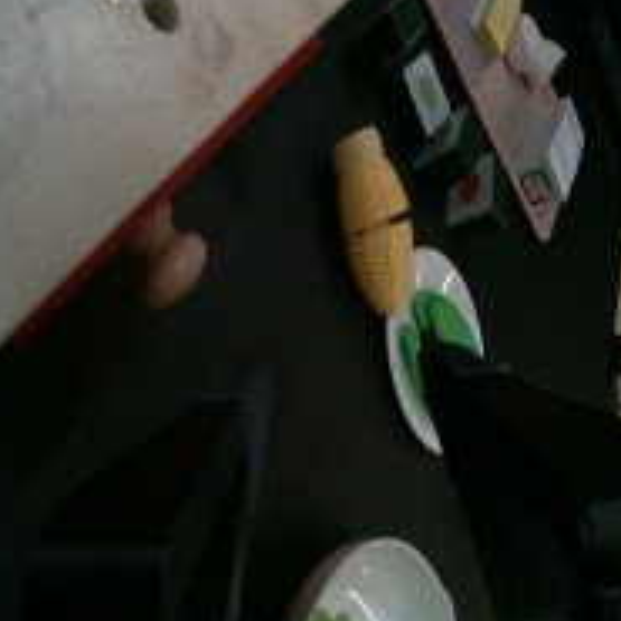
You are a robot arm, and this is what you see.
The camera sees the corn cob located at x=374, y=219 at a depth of 27 centimeters.
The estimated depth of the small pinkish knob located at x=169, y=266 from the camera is 16 centimeters.
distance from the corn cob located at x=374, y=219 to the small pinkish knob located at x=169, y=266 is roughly 14 centimeters
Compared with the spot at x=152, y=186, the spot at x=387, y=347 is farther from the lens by 19 centimeters.
